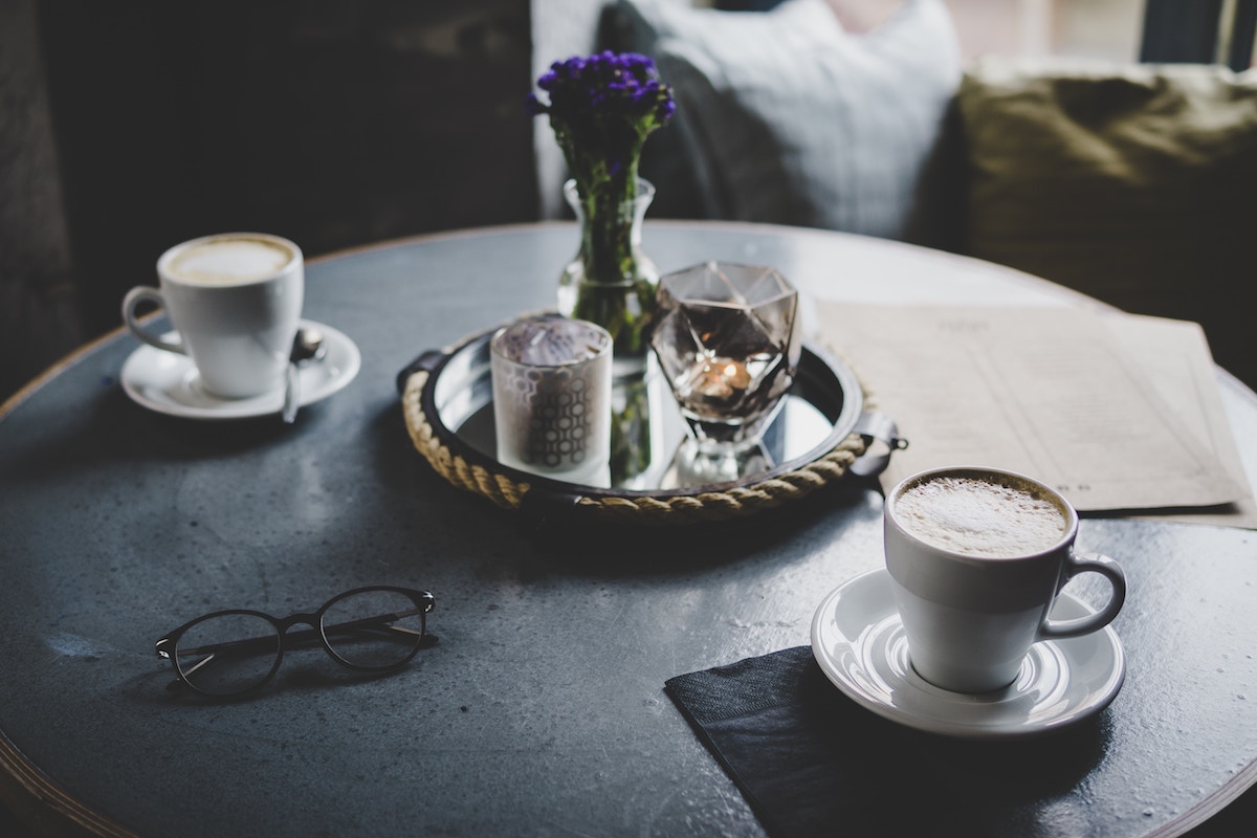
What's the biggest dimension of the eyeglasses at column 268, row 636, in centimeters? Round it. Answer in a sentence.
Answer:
Physically, the eyeglasses at column 268, row 636 is about 14 centimeters in length.
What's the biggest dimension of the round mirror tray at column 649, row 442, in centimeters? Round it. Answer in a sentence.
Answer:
Physically, the round mirror tray at column 649, row 442 is about 31 centimeters in length.
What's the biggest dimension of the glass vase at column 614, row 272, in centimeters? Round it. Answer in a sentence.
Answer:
Physically, the glass vase at column 614, row 272 is about 12 centimeters in length.
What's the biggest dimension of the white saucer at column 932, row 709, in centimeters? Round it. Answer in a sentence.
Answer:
Physically, the white saucer at column 932, row 709 is about 15 centimeters in length.
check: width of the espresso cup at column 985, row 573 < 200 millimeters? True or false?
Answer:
True.
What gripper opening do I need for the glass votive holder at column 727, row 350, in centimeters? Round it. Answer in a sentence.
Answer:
The real-world width of the glass votive holder at column 727, row 350 is close to 9 centimeters.
